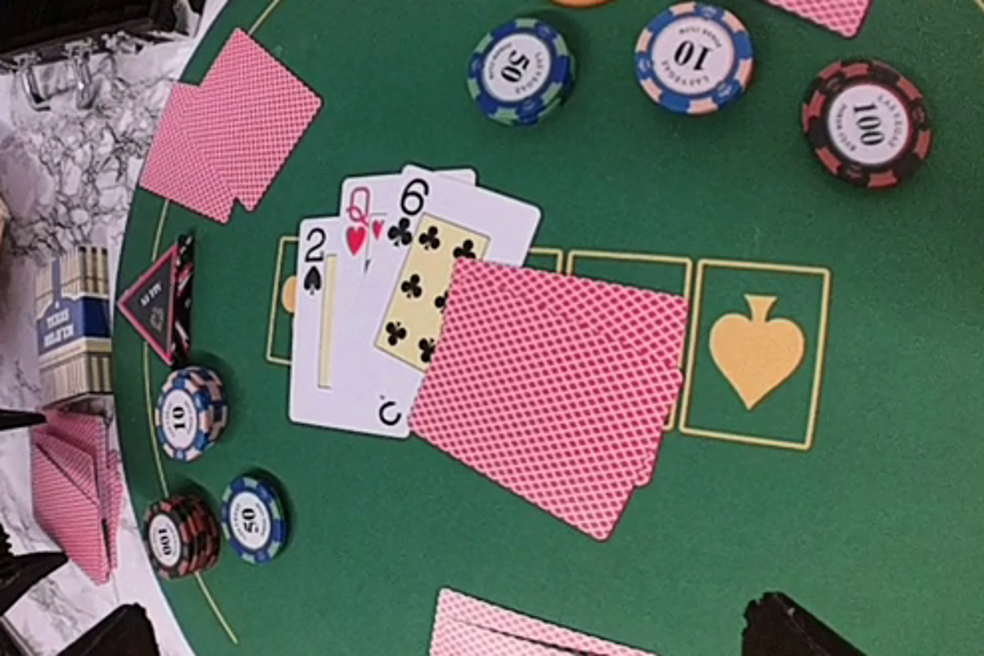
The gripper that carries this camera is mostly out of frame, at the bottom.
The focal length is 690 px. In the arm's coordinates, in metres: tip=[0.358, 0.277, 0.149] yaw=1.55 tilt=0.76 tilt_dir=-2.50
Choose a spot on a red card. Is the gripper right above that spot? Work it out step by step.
Red card: pixel (545, 404)
Where the gripper would land: (659, 504)
Error right in the image ~ -0.040 m
Error up in the image ~ 0.034 m
Image right, in the arm's axes = (cos(yaw), sin(yaw)) = (cos(1.55), sin(1.55)) = (0.021, 1.000)
Image up, in the arm's axes = (-sin(yaw), cos(yaw)) = (-1.000, 0.021)
Move = error right * image right + error up * image up = -0.040 * (0.021, 1.000) + 0.034 * (-1.000, 0.021) = (-0.035, -0.039) m
New position = tip + move = (0.358, 0.277) + (-0.035, -0.039) = (0.323, 0.238) m
Distance to move = sqrt((-0.035)**2 + (-0.039)**2) = 0.052 m
Lined up (within 0.02 m)? 0.052 >= 0.02, so no
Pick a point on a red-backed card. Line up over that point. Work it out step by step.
Red-backed card: pixel (257, 110)
Where the gripper would land: (659, 504)
Error right in the image ~ -0.183 m
Error up in the image ~ 0.174 m
Image right, in the arm's axes = (cos(yaw), sin(yaw)) = (cos(1.55), sin(1.55)) = (0.021, 1.000)
Image up, in the arm's axes = (-sin(yaw), cos(yaw)) = (-1.000, 0.021)
Move = error right * image right + error up * image up = -0.183 * (0.021, 1.000) + 0.174 * (-1.000, 0.021) = (-0.178, -0.179) m
New position = tip + move = (0.358, 0.277) + (-0.178, -0.179) = (0.180, 0.098) m
Distance to move = sqrt((-0.178)**2 + (-0.179)**2) = 0.252 m
Lined up already (within 0.02 m)? 0.252 >= 0.02, so no
